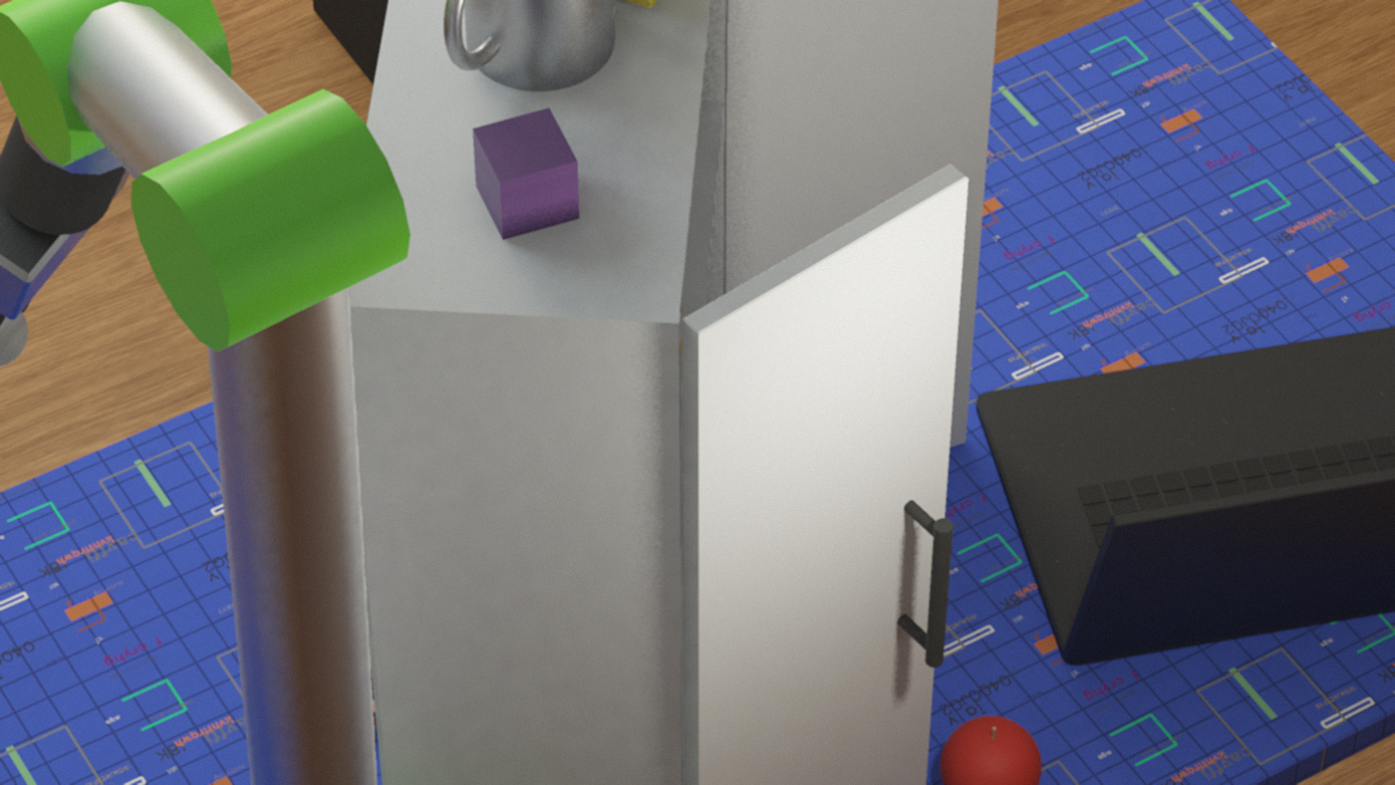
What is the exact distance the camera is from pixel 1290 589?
2.671 metres

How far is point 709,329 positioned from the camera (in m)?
2.103

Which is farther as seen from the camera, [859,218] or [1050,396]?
[1050,396]

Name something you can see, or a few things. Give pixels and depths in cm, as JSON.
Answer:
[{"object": "block", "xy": [526, 173], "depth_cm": 211.6}]

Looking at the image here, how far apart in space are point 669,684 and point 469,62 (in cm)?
38.9

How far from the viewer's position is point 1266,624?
8.926 feet

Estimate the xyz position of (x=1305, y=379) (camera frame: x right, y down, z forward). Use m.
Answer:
(0.428, -0.009, 2.874)

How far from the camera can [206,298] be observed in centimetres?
186.5

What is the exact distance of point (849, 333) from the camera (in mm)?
2193

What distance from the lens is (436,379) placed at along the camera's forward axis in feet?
7.048

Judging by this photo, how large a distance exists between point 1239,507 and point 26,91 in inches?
32.26

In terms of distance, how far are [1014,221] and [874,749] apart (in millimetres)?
611

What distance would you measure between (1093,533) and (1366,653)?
20.1 cm

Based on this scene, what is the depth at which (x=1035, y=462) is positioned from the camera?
2.822 meters

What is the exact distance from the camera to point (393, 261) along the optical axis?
74.80 inches

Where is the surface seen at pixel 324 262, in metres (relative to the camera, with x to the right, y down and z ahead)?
(-0.171, -0.059, 1.867)

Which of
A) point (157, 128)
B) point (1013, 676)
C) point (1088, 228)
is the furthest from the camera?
point (1088, 228)

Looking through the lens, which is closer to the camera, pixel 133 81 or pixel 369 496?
pixel 133 81
